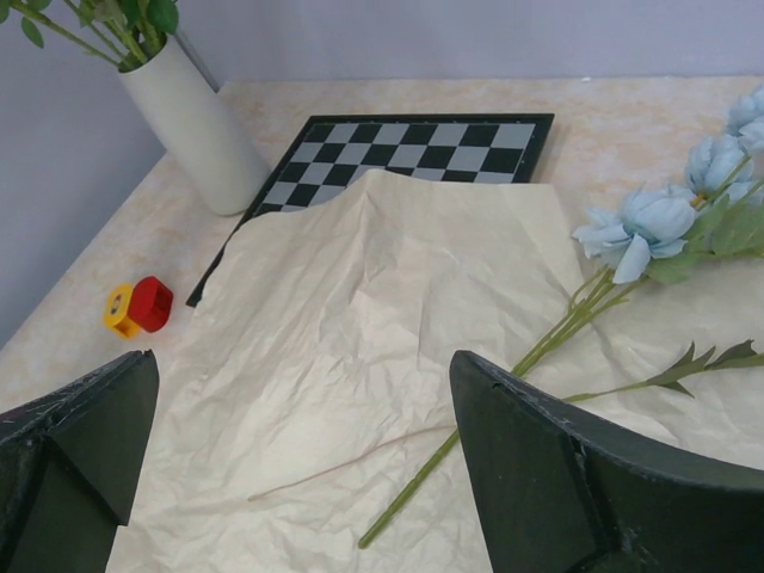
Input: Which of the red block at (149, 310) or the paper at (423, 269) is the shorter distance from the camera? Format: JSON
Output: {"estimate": "paper"}
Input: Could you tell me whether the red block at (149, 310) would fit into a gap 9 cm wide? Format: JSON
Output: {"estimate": true}
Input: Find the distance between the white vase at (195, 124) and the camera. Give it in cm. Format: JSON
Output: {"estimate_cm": 58.2}
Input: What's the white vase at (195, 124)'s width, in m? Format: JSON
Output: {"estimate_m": 0.087}
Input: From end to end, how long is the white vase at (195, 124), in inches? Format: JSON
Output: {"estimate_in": 7.8}
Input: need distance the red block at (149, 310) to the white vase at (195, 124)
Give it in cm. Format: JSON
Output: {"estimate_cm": 21.9}
